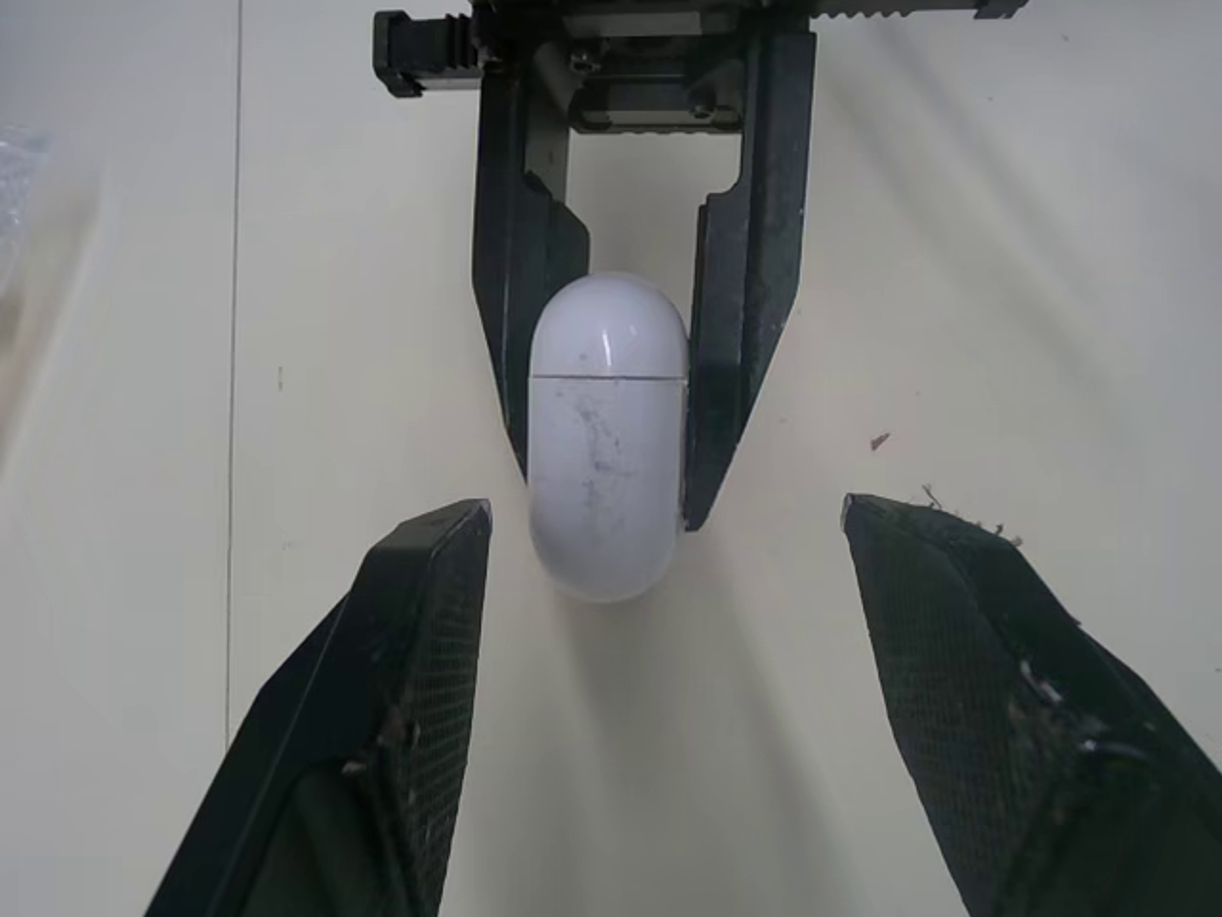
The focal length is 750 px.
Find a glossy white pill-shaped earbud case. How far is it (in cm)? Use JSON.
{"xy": [606, 449], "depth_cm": 9.7}
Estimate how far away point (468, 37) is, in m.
0.122
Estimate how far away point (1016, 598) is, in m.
0.068
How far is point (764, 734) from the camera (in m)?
0.199
